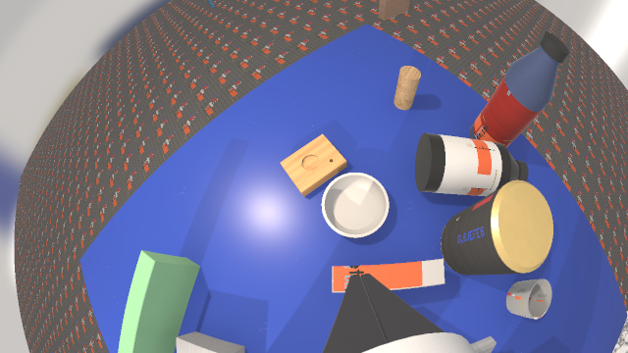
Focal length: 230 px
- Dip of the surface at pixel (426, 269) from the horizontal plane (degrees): 0 degrees
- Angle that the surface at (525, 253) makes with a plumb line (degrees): 90 degrees
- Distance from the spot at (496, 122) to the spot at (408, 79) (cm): 11.7 centimetres
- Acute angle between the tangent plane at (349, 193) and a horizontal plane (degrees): 1 degree
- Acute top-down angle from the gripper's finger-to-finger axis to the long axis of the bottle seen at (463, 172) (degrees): 10 degrees
